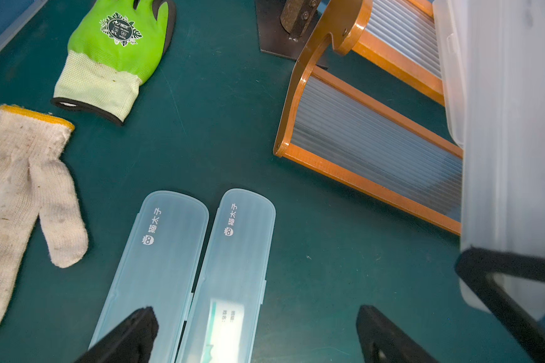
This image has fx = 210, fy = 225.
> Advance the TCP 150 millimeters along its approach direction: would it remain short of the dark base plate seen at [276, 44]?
yes
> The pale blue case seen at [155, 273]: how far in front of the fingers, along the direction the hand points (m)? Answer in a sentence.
Looking down the gripper's axis, the fingertips are behind the pale blue case seen at [155, 273] by 0.090 meters.
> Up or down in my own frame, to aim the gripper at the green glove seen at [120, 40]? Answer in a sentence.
In gripper coordinates, the vertical direction toward the green glove seen at [120, 40] is up.
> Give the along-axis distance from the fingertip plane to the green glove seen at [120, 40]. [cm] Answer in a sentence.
Projected onto the approach axis, the distance from the fingertips to the green glove seen at [120, 40] comes to 25.1 centimeters.
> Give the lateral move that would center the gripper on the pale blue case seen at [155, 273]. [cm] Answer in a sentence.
The sideways correction needed to align the end effector with the pale blue case seen at [155, 273] is 10.3 centimeters to the left.
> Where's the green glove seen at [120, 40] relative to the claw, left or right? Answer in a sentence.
The green glove seen at [120, 40] is positioned to the gripper's left.
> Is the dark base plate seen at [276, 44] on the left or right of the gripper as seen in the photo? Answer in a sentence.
The side of the gripper that the dark base plate seen at [276, 44] is on is the right.
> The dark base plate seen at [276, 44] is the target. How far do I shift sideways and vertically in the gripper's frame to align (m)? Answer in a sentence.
In the gripper frame, pointing the fingers straight at the dark base plate seen at [276, 44] calls for a shift of 0.033 meters to the right and 0.129 meters up.
